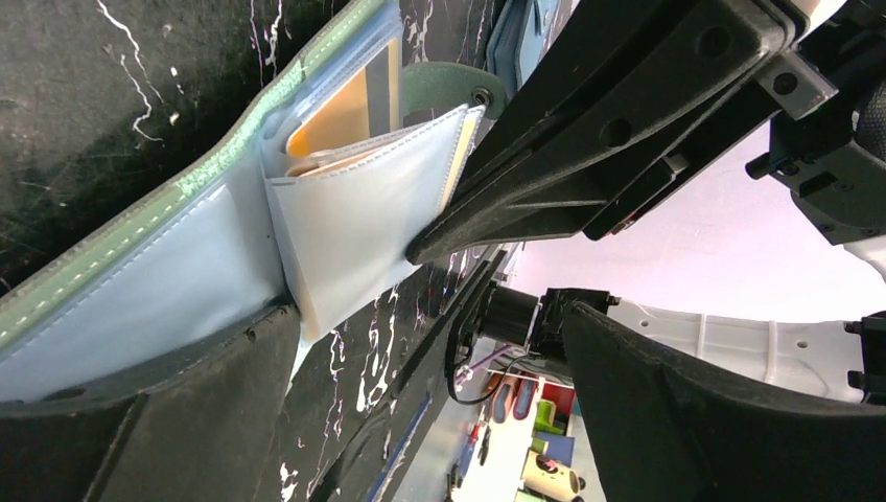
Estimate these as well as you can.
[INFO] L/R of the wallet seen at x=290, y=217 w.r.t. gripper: left
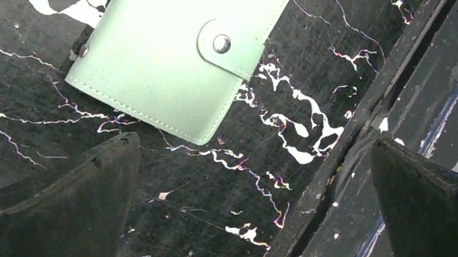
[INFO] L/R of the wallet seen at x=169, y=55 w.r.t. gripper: left
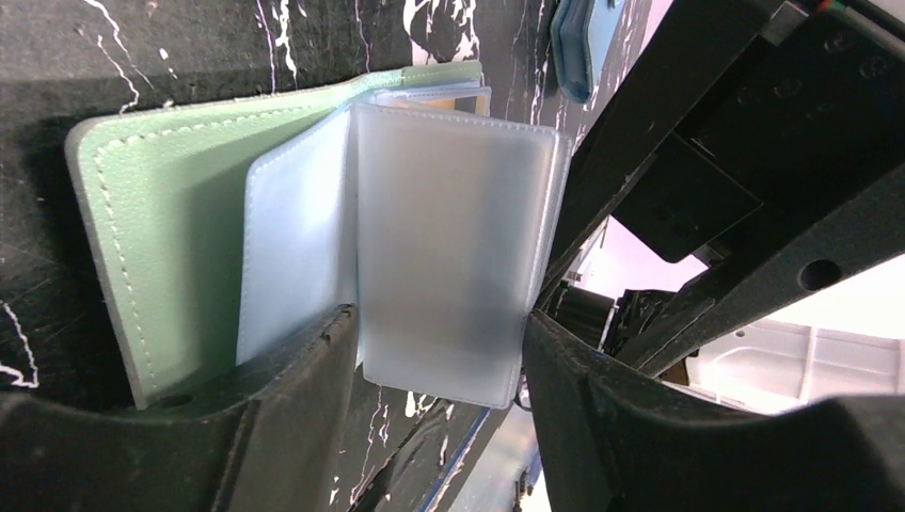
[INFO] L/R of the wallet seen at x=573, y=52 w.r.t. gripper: right
